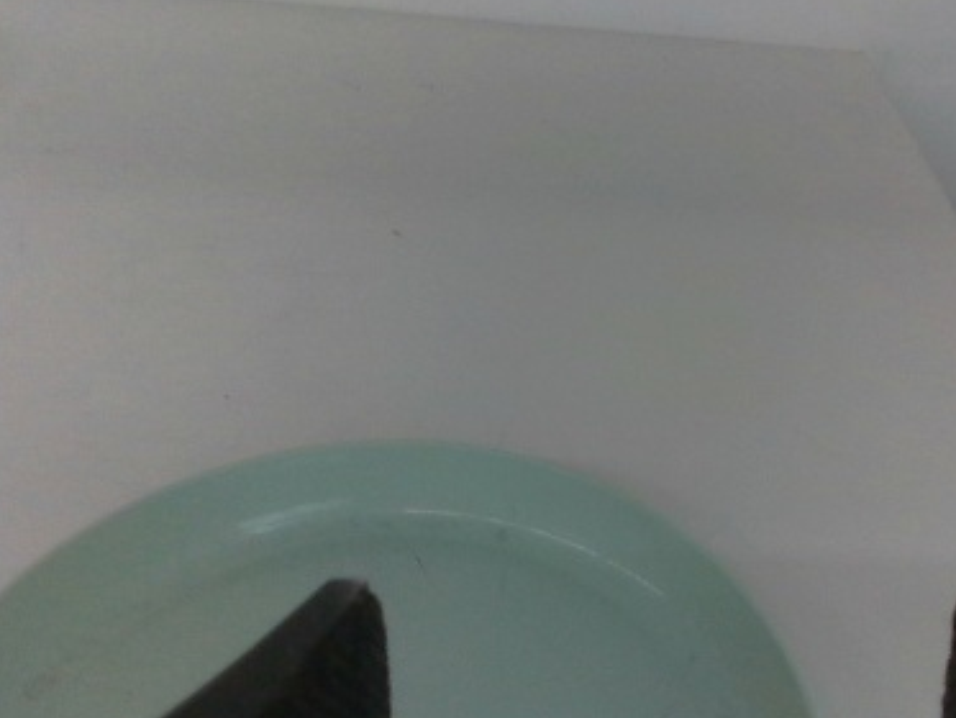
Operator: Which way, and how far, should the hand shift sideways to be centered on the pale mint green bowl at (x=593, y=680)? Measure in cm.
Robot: left by 1.2
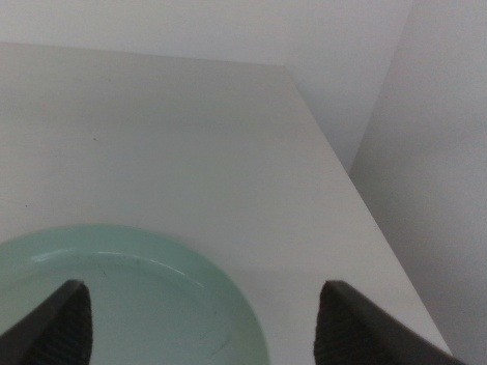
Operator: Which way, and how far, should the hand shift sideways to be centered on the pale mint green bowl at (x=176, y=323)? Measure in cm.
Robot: left by 1.0
